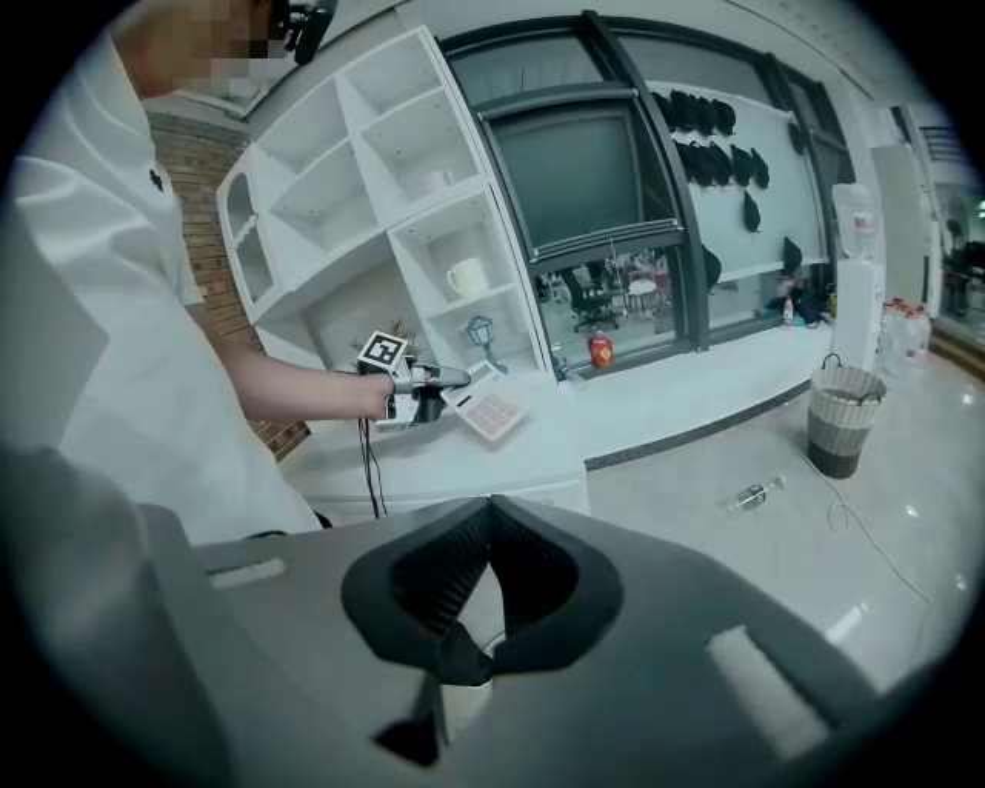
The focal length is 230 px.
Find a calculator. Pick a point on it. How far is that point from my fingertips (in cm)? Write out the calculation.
Where the fingertips would meet: at (480, 496), depth ≈ 10.7 cm
Calculator: at (490, 404), depth ≈ 40.2 cm
Forward = object depth − fingertip depth = 40.2 − 10.7 = 29.5 cm
Right of the fingertips ≈ 0.0 cm
Down from the fingertips ≈ -2.3 cm
Distance = √(forward² + right² + down²) = √(29.5² + 0.0² + (-2.3)²) = 29.6 cm
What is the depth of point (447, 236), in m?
0.77
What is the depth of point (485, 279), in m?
0.60
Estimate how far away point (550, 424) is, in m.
0.43
